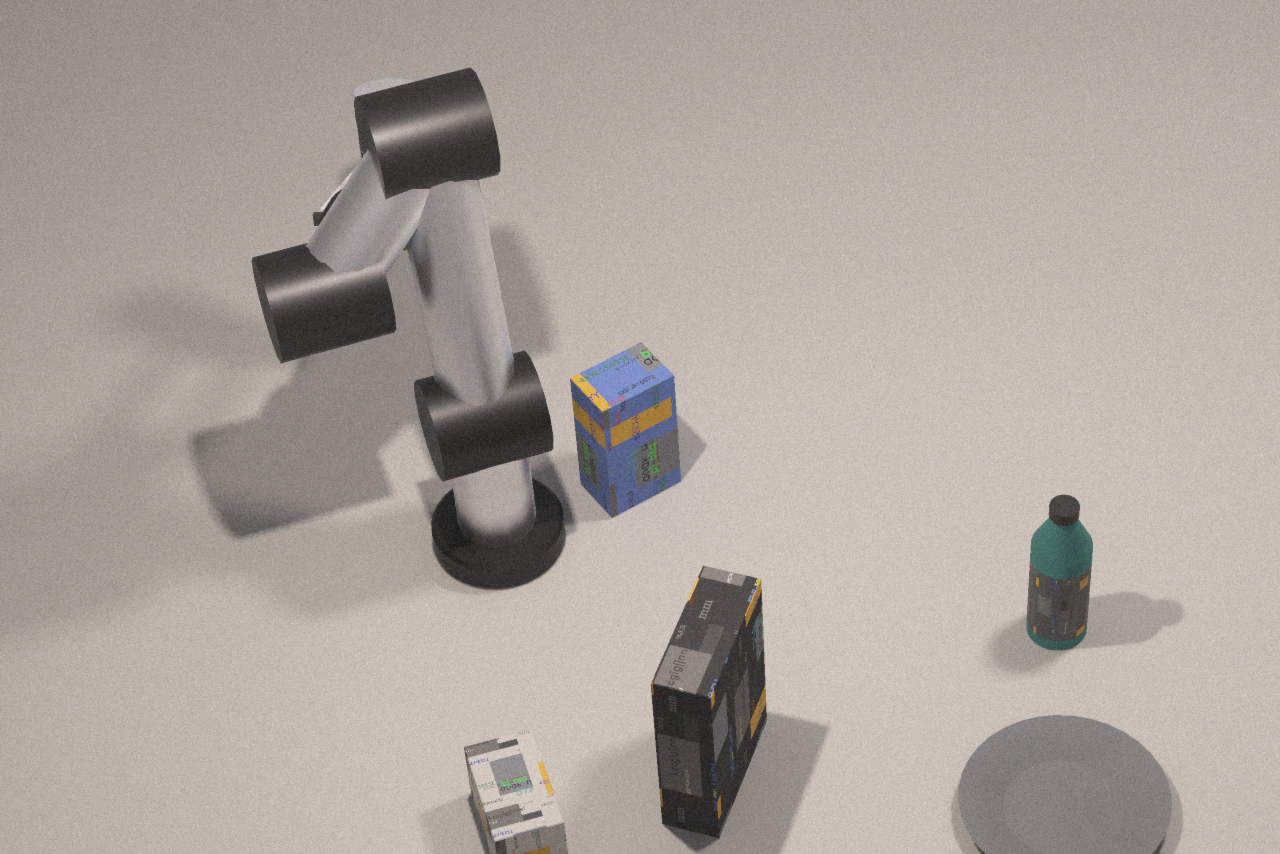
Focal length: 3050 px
the box at (626, 429) distance from viewpoint (m) = 3.18
the plate at (1064, 790) distance from lens (m) = 2.98
pixel (298, 297) range from camera (m) = 2.94
distance from the plate at (1064, 790) to the bottle at (1059, 577) (m) = 0.21
